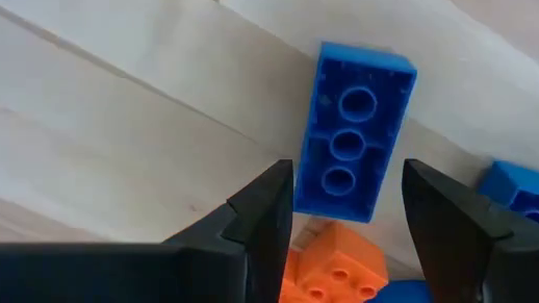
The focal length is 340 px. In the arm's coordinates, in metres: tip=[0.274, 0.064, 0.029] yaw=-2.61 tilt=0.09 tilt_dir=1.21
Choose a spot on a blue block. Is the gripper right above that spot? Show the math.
Blue block: at (365, 77)
Spot straight below the gripper: (344, 156)
Error right in the image ≈ 0.005 m
Error up in the image ≈ 0.028 m
Image right, in the arm's axes = (cos(yaw), sin(yaw)) = (cos(-2.61), sin(-2.61)) = (-0.862, -0.507)
Image up, in the arm's axes = (-sin(yaw), cos(yaw)) = (0.507, -0.862)
Move = error right * image right + error up * image up = 0.005 * (-0.862, -0.507) + 0.028 * (0.507, -0.862) = (0.010, -0.027) m
Target = tip + move = (0.274, 0.064) + (0.010, -0.027) = (0.284, 0.037) m
Length of the move = sqrt(0.010^2 + (-0.027)^2) = 0.029 m
Lined up (within 0.02 m)? 0.029 >= 0.02, so no
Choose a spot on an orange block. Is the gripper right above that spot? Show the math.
Orange block: at (342, 272)
Spot straight below the gripper: (344, 156)
Error right in the image ≈ 0.002 m
Error up in the image ≈ -0.066 m
Image right, in the arm's axes = (cos(yaw), sin(yaw)) = (cos(-2.61), sin(-2.61)) = (-0.862, -0.507)
Image up, in the arm's axes = (-sin(yaw), cos(yaw)) = (0.507, -0.862)
Move = error right * image right + error up * image up = 0.002 * (-0.862, -0.507) + (-0.066) * (0.507, -0.862) = (-0.035, 0.056) m
Target = tip + move = (0.274, 0.064) + (-0.035, 0.056) = (0.239, 0.120) m
Length of the move = sqrt((-0.035)^2 + 0.056^2) = 0.066 m
Lined up (within 0.02 m)? 0.066 >= 0.02, so no
